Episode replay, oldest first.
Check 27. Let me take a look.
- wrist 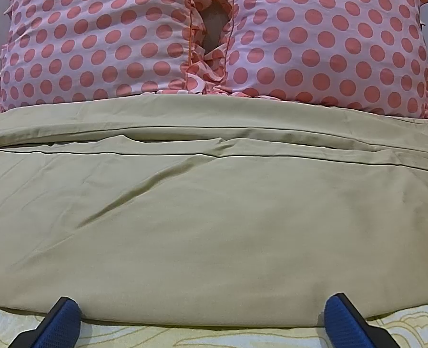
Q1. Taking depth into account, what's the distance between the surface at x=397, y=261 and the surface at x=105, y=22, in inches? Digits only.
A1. 21.9

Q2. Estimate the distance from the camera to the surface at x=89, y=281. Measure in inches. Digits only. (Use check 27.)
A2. 5.1

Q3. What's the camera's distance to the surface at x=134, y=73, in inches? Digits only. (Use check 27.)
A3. 19.0

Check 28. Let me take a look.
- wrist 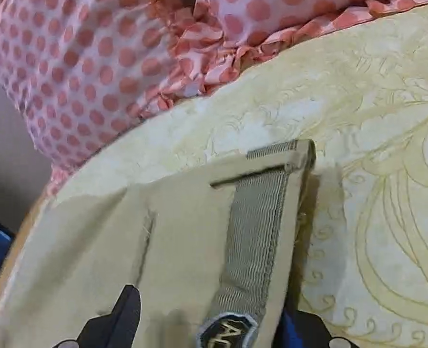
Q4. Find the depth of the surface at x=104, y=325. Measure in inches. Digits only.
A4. 3.1

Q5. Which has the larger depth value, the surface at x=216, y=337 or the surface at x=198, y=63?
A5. surface at x=198, y=63

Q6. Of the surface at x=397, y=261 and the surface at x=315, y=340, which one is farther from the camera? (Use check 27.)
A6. surface at x=397, y=261

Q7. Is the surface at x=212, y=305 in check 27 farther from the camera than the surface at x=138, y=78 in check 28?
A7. no

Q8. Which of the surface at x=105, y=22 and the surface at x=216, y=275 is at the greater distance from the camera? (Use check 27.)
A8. surface at x=105, y=22

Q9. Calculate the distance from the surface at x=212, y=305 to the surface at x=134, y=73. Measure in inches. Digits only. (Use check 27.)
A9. 17.8

